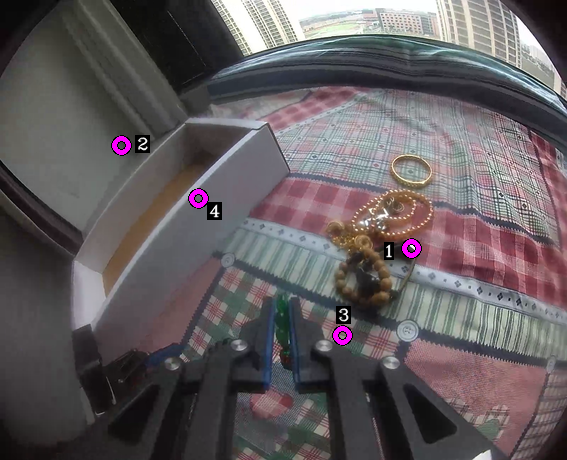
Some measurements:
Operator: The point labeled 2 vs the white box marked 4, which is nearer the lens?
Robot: The white box marked 4 is nearer the lens.
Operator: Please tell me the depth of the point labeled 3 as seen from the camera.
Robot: Approximately 198 millimetres.
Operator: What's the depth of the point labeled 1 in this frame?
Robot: I'd say 195 millimetres.
